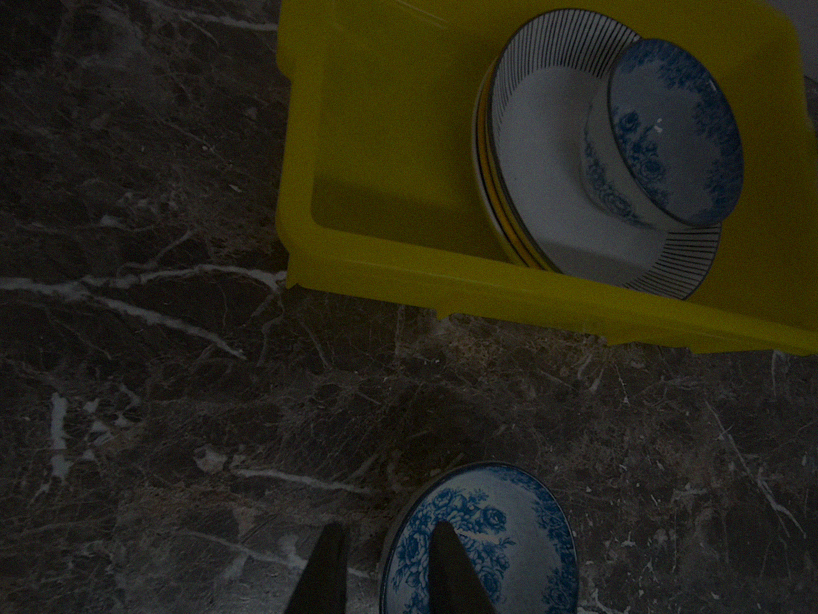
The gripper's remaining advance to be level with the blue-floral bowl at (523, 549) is 0.09 metres.
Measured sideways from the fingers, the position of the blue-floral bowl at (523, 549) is 0.09 metres right.
